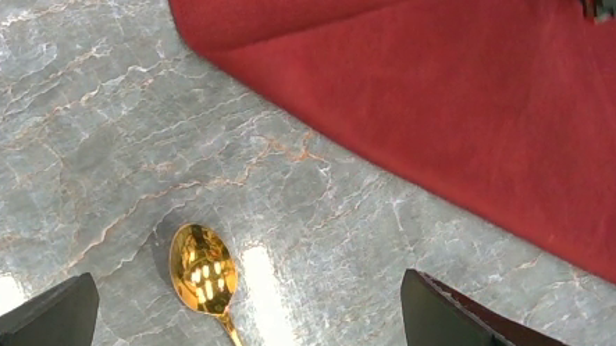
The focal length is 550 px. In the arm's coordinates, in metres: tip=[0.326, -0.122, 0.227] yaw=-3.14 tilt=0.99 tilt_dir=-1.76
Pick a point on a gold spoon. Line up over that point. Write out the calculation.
Gold spoon: at (200, 261)
Spot straight below the gripper: (161, 274)
Error right in the image: about 0.019 m
Error up in the image: about 0.008 m
Image right, in the arm's axes = (cos(yaw), sin(yaw)) = (cos(-3.14), sin(-3.14)) = (-1.000, -0.002)
Image up, in the arm's axes = (-sin(yaw), cos(yaw)) = (0.002, -1.000)
Move = error right * image right + error up * image up = 0.019 * (-1.000, -0.002) + 0.008 * (0.002, -1.000) = (-0.019, -0.008) m
Target = tip + move = (0.326, -0.122) + (-0.019, -0.008) = (0.307, -0.130) m
Length of the move = sqrt((-0.019)^2 + (-0.008)^2) = 0.021 m
Lined up before moving (within 0.02 m)? 0.021 >= 0.02, so no
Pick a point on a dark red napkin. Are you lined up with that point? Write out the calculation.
Dark red napkin: at (392, 14)
Spot straight below the gripper: (161, 274)
Error right in the image: about 0.169 m
Error up in the image: about 0.194 m
Image right, in the arm's axes = (cos(yaw), sin(yaw)) = (cos(-3.14), sin(-3.14)) = (-1.000, -0.002)
Image up, in the arm's axes = (-sin(yaw), cos(yaw)) = (0.002, -1.000)
Move = error right * image right + error up * image up = 0.169 * (-1.000, -0.002) + 0.194 * (0.002, -1.000) = (-0.169, -0.194) m
Target = tip + move = (0.326, -0.122) + (-0.169, -0.194) = (0.157, -0.316) m
Length of the move = sqrt((-0.169)^2 + (-0.194)^2) = 0.257 m
Lined up (within 0.02 m)? 0.257 >= 0.02, so no
